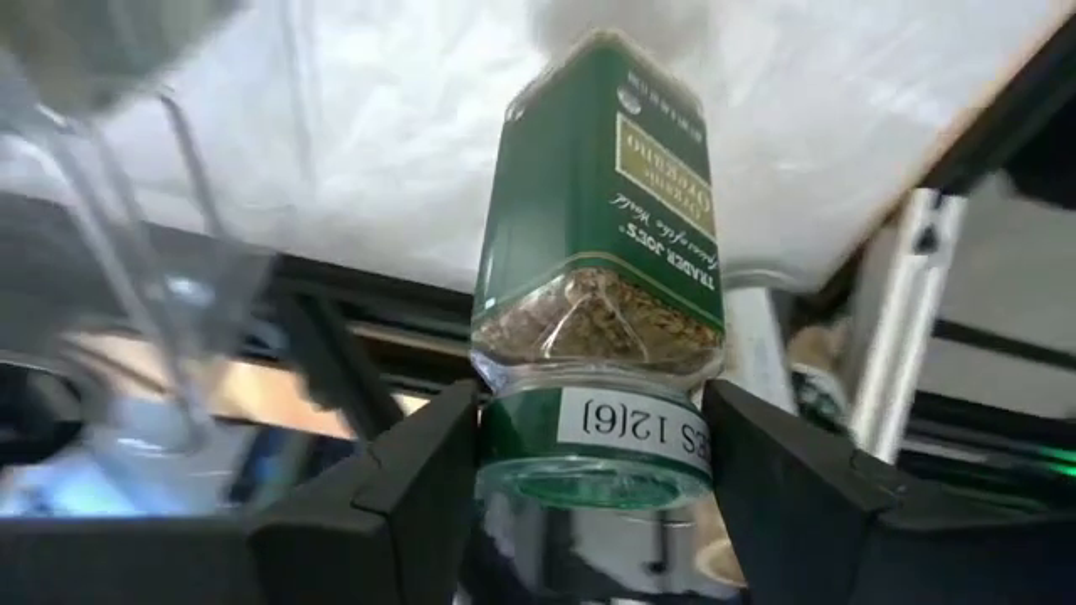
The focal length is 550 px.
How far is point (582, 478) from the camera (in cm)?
9.7
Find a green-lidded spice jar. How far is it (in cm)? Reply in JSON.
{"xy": [599, 313], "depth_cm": 10.0}
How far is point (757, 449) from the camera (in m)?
0.083
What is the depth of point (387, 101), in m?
0.186
